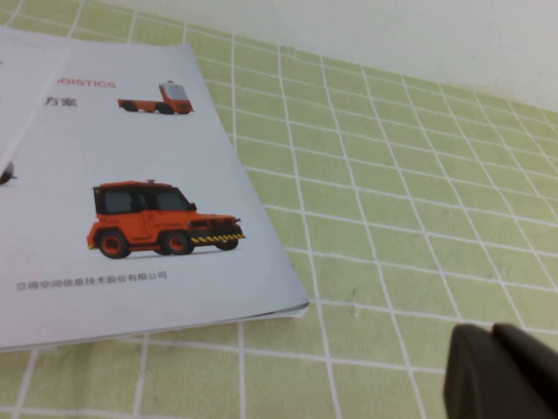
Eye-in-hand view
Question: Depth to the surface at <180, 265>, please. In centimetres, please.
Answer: 29.1 cm

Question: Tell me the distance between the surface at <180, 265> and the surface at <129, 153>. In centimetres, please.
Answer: 9.7 cm

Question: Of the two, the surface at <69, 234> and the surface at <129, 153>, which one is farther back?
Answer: The surface at <129, 153>

